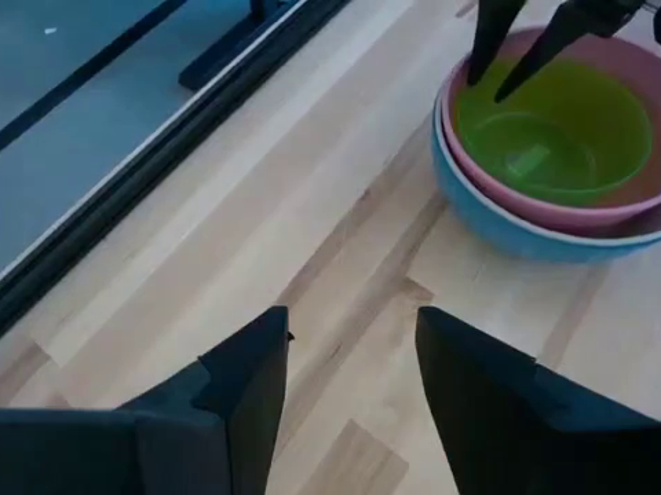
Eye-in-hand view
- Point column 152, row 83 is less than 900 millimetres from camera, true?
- nope
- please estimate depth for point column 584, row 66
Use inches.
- Roughly 12.3 inches.
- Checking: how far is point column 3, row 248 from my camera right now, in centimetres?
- Estimated at 116.9 centimetres.
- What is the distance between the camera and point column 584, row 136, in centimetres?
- About 32.8 centimetres.
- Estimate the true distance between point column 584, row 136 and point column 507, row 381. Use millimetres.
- About 319 millimetres, straight-line.
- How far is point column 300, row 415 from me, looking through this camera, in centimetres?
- Approximately 27.9 centimetres.
